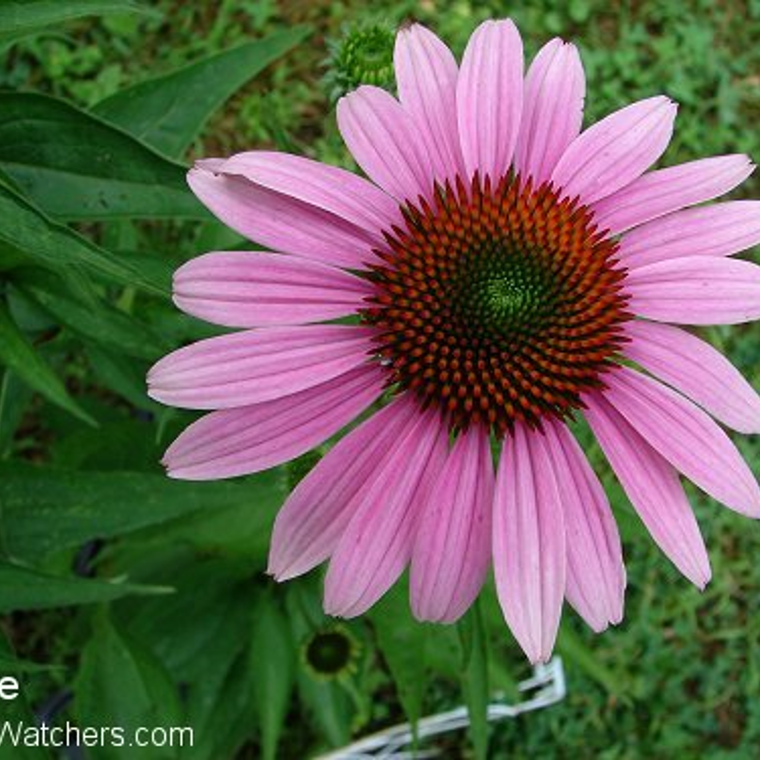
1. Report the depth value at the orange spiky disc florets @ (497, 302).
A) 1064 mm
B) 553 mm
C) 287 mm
C)
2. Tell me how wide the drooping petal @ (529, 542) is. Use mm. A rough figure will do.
12 mm.
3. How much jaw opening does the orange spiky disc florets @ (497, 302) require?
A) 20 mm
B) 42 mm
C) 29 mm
B)
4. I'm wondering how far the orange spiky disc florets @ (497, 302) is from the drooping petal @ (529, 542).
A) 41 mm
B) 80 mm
A)
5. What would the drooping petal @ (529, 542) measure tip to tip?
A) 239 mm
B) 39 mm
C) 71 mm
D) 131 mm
B)
